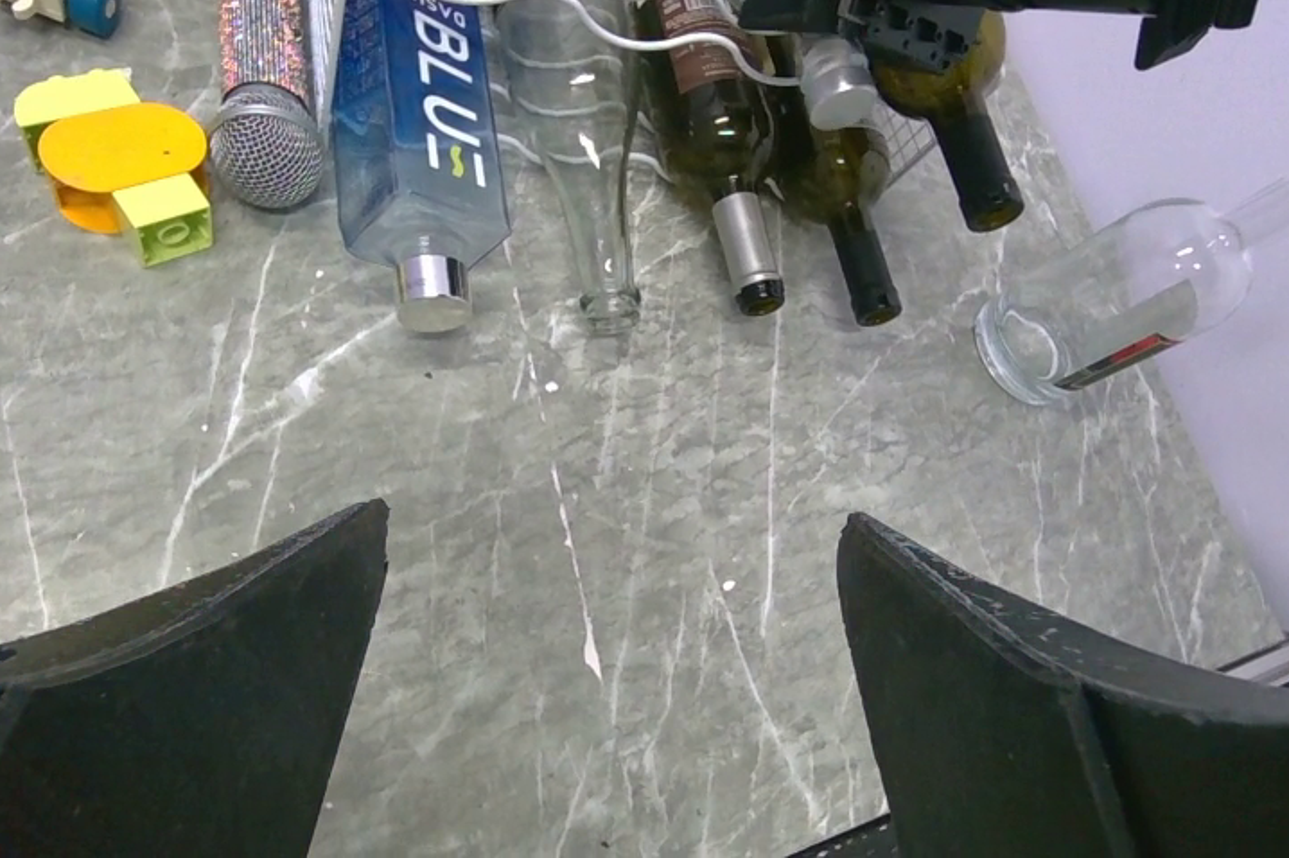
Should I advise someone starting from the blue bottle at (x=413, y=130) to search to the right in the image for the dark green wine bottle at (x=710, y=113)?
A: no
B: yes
B
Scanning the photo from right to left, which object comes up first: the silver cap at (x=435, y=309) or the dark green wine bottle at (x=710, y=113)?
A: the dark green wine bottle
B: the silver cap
A
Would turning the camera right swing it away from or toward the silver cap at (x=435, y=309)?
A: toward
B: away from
B
